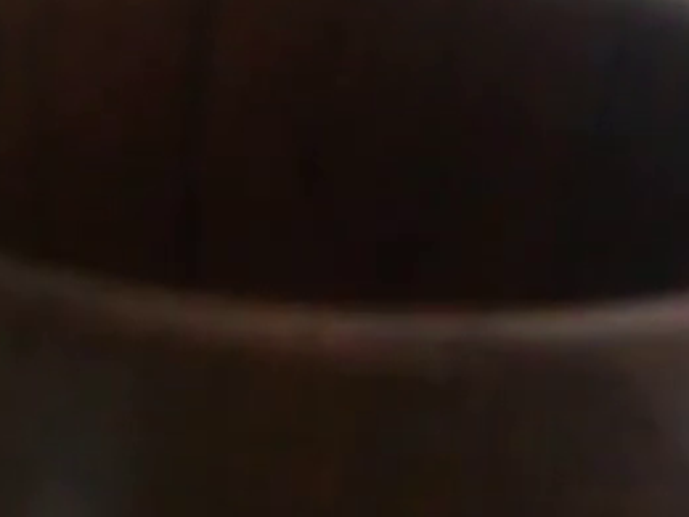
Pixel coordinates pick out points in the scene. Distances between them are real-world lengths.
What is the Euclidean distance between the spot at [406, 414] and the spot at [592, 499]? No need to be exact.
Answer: 0.01 m
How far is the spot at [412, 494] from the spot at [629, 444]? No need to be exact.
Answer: 0.01 m
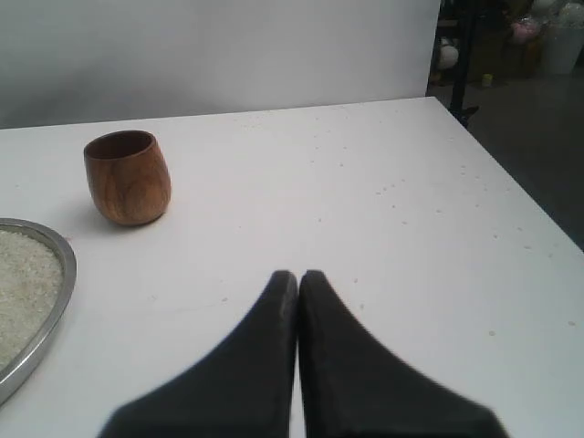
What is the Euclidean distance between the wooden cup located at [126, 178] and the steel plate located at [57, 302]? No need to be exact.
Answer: 0.13 m
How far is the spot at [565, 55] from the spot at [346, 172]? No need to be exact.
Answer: 2.42 m
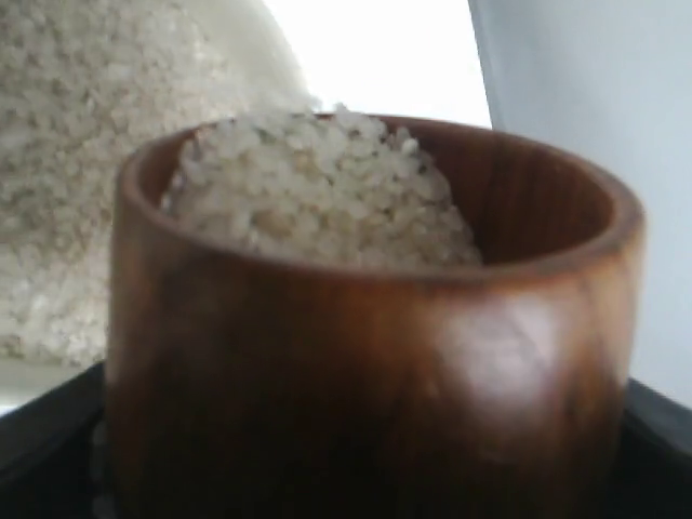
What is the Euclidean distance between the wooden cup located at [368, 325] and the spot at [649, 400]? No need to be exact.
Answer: 0.05 m
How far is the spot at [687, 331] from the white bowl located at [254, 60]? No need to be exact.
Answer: 0.35 m
